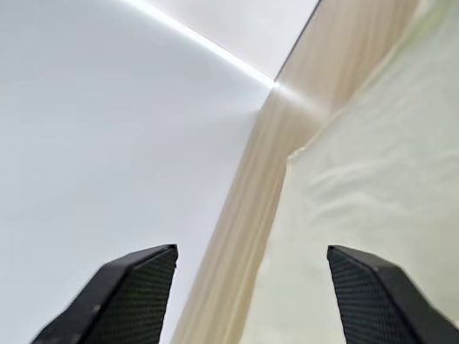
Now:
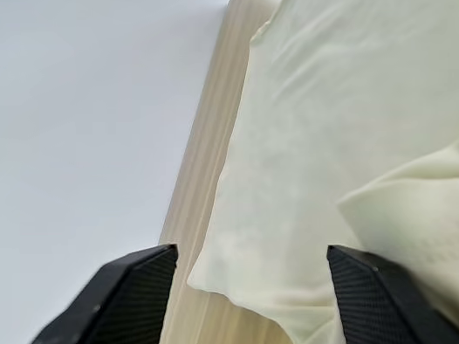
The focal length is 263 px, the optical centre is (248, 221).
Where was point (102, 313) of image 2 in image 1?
on the gripper
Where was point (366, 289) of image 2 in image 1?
on the gripper
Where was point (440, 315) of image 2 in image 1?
on the gripper
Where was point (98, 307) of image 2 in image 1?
on the gripper
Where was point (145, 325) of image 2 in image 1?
on the gripper
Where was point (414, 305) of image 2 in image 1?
on the gripper
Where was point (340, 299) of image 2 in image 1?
on the gripper
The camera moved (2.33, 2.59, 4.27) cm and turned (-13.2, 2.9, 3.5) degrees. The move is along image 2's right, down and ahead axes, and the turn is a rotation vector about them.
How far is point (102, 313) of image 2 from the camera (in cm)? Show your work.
Same point in image 1: it moves with the camera, so can't triangulate
Depth ≈ 5.8 cm
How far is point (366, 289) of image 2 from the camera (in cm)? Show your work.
Same point in image 1: it moves with the camera, so can't triangulate
Depth ≈ 7.0 cm
